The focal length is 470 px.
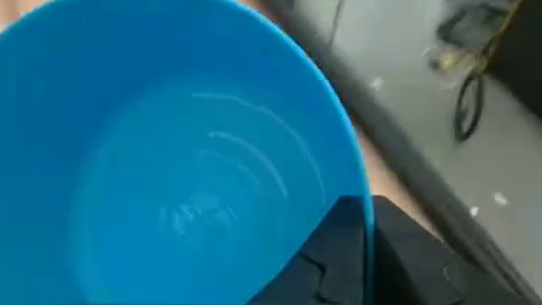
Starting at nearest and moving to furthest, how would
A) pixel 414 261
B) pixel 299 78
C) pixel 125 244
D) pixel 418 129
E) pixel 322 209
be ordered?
pixel 414 261, pixel 299 78, pixel 322 209, pixel 125 244, pixel 418 129

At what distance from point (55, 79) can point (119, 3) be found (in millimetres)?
31

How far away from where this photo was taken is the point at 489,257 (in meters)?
0.34

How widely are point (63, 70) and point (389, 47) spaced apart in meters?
2.43

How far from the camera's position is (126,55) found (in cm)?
13.8

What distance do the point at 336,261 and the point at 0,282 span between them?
0.350 ft

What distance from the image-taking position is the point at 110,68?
140mm

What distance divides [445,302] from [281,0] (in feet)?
1.66

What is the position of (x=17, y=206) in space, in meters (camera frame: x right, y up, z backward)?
(-0.072, -0.016, -0.143)

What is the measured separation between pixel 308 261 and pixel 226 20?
0.07m

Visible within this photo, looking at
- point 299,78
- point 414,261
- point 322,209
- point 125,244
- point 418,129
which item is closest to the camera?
point 414,261

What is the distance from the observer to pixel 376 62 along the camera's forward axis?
227.4 centimetres

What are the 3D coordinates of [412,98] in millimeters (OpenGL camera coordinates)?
(680, 259, -2150)

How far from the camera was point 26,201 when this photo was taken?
0.14 metres

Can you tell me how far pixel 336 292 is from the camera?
0.204ft

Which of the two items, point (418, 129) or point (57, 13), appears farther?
point (418, 129)

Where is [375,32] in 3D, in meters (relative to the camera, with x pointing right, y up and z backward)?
(0.575, 0.657, -2.466)

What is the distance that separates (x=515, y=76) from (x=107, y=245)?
2668mm

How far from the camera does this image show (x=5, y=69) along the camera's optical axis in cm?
12.9

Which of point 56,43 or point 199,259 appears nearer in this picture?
point 56,43

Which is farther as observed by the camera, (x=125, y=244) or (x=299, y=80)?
(x=125, y=244)

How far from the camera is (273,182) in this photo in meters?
0.14

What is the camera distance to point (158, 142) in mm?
152
